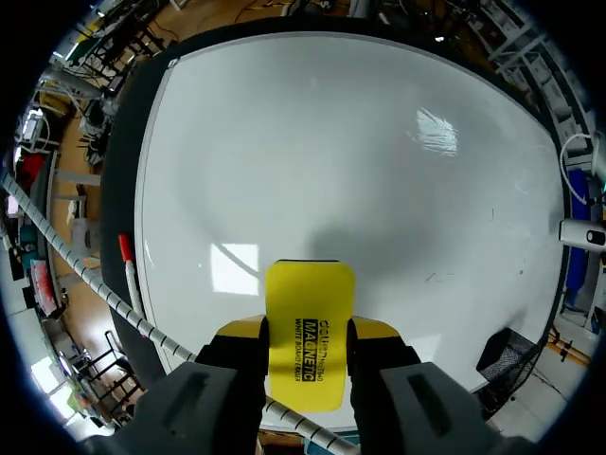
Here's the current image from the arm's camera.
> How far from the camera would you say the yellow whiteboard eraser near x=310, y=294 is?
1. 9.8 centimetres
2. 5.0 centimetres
1. 9.8 centimetres
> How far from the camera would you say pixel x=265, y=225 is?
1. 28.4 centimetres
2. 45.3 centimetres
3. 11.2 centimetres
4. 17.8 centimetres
4. 17.8 centimetres
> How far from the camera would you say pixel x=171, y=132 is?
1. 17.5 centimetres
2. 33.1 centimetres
1. 17.5 centimetres
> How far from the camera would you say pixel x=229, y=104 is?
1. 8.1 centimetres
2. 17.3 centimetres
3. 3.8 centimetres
2. 17.3 centimetres
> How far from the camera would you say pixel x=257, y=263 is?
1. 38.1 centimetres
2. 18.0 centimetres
2. 18.0 centimetres
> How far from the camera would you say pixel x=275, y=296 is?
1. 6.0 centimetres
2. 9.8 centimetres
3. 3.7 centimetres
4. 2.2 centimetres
2. 9.8 centimetres
